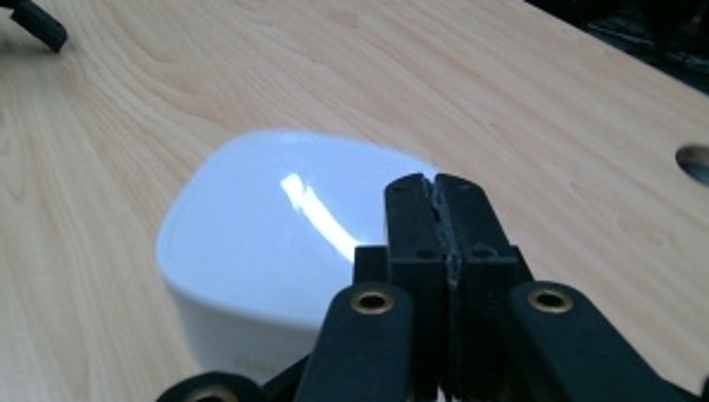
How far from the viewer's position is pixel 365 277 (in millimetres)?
87

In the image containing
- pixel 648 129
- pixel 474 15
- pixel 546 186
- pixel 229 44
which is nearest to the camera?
pixel 546 186

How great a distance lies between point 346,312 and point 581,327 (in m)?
0.030

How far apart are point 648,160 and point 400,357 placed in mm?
361

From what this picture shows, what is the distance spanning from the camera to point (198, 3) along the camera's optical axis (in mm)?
498

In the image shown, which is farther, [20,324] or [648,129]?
[648,129]

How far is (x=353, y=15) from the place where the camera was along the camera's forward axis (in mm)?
492

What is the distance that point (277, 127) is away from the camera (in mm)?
371

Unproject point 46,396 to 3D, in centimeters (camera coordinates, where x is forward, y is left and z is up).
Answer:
(23.8, 13.5, -8.5)

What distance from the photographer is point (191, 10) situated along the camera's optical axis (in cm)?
48.7

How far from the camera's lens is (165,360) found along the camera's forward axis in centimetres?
25.0

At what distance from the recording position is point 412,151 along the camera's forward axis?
35.7cm

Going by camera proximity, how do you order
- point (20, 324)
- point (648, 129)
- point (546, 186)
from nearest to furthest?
1. point (20, 324)
2. point (546, 186)
3. point (648, 129)

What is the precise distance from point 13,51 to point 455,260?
471 mm

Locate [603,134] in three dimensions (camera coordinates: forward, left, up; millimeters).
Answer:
(374, -187, 50)

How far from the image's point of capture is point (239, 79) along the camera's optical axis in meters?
0.410

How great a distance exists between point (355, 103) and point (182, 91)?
0.132m

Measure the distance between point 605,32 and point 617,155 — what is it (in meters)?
1.839

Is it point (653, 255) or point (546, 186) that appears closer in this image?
point (653, 255)

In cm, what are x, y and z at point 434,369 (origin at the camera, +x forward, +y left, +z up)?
(8.1, -1.3, -2.6)

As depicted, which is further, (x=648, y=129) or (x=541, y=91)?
(x=541, y=91)

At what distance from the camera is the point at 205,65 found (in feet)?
1.388

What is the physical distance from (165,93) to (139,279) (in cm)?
16.9
